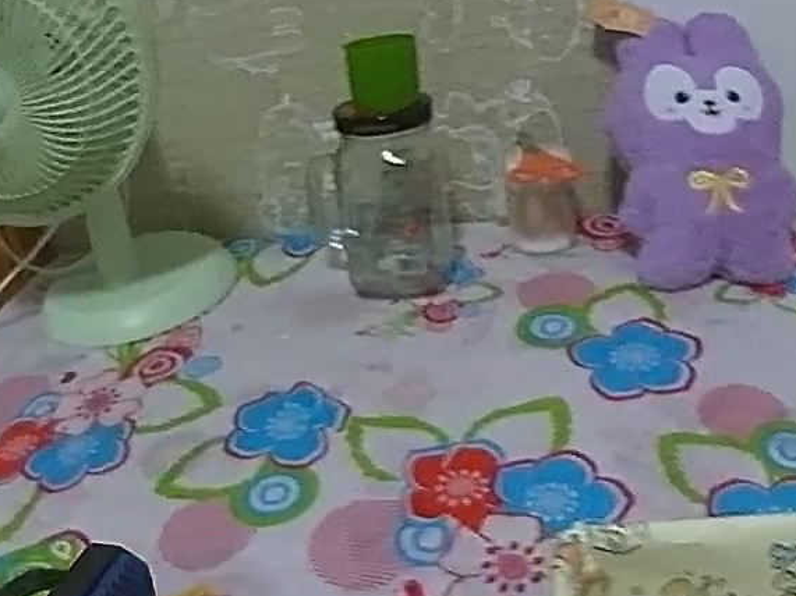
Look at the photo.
Does the purple plush rabbit seen at [704, 159] measure under 5 cm across? (Y/N) Answer: N.
Give the horizontal direction the green desk fan seen at [28, 137] has to move in to be centred in the image. Answer: Right.
which direction does the small jar seen at [541, 192] have to move sideways to be centered in the pic? Answer: Left.
Move the purple plush rabbit seen at [704, 159], not the camera: which way, horizontally, gets it centred in the image? Answer: Left.
